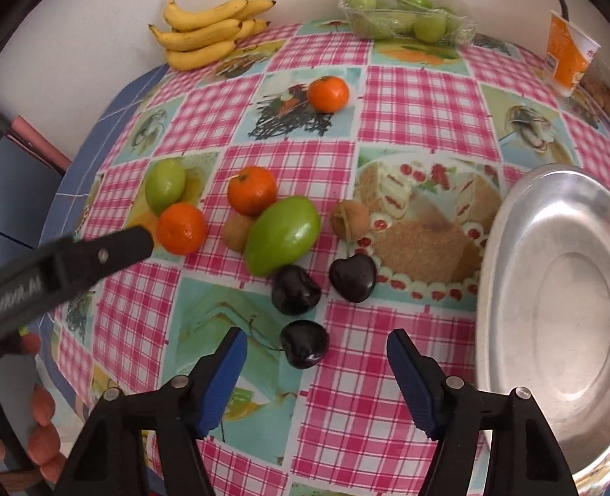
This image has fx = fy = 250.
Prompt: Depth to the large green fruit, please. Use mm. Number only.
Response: 140

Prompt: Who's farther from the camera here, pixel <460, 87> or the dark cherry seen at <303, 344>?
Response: pixel <460, 87>

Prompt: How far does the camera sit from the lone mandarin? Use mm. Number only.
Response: 183

